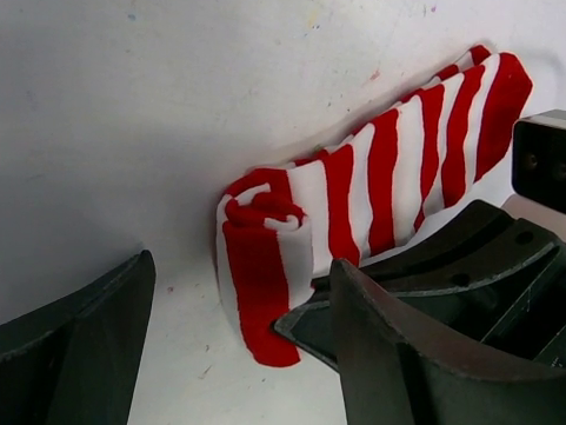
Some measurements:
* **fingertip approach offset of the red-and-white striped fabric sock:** 4.9 centimetres
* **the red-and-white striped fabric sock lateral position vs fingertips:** 4.6 centimetres to the right
